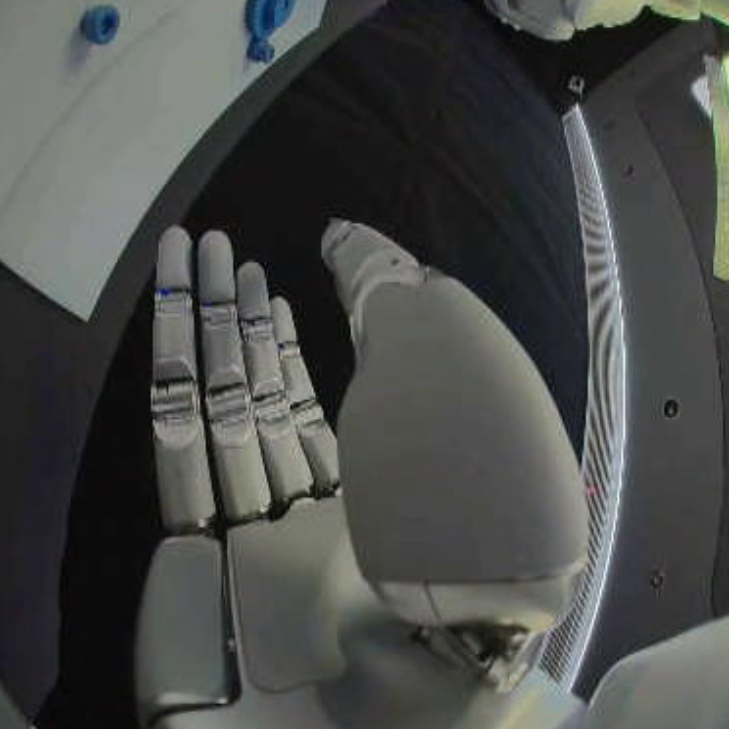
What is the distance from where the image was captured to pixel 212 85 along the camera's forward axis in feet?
0.48

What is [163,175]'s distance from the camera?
0.493 feet

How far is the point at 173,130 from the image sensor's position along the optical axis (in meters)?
0.14

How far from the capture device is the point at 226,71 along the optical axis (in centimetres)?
14.9

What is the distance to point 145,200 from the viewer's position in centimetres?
14.4

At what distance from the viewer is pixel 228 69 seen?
0.15 meters
